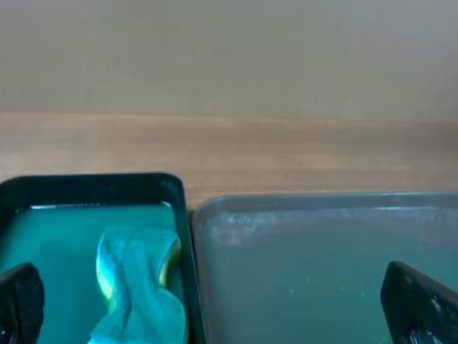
The separation between the fingertips and the tray at column 295, row 250 measures 26.7 centimetres.
To reach the sponge, the hand has to go left.
The remaining forward travel before the fingers are even with the sponge is 8.8 centimetres.
In the wrist view, the vertical jog that puts the tool tip in line with the sponge is 12.8 centimetres down.
